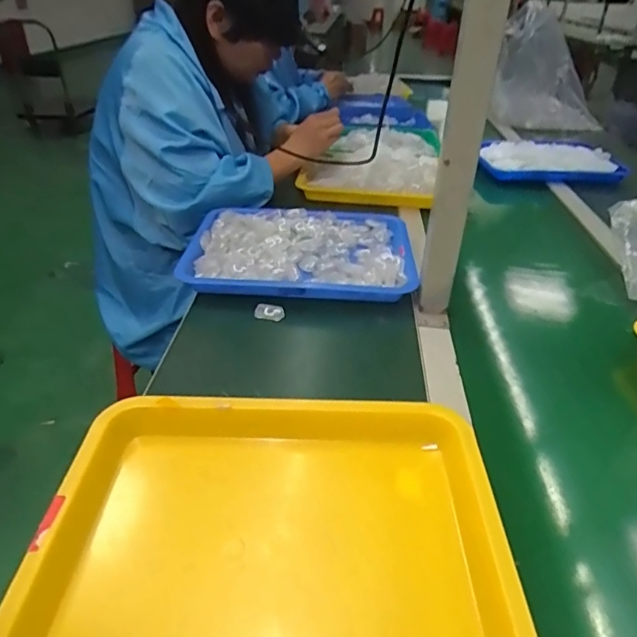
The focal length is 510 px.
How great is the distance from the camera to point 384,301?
67.7 centimetres

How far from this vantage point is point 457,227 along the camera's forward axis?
2.013 ft

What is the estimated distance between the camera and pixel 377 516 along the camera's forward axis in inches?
18.71

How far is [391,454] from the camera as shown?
0.46 meters

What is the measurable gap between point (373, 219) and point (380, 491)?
509mm

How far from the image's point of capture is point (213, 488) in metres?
0.49

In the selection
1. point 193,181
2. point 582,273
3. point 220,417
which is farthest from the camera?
point 582,273

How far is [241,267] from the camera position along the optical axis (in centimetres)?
72.1

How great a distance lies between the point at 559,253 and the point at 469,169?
2.426ft

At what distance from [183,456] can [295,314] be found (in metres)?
0.26

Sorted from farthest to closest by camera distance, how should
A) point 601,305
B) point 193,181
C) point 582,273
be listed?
1. point 582,273
2. point 193,181
3. point 601,305

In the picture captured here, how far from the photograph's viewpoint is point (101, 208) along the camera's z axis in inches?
41.96

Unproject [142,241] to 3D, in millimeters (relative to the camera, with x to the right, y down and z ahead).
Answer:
(-362, -159, 1052)

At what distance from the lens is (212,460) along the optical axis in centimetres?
47.7

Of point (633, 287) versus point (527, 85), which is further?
point (527, 85)

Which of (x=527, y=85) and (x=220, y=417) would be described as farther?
(x=527, y=85)

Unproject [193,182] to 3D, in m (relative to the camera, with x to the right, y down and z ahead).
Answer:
(-0.224, -0.243, 0.910)

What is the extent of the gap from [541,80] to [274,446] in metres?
1.44

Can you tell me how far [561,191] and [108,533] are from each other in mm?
1097

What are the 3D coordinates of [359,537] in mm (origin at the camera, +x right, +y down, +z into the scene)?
(39, 207, 481)

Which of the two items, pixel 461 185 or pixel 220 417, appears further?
pixel 461 185

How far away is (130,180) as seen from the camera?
94.6cm

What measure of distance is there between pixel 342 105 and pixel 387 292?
122.1 centimetres
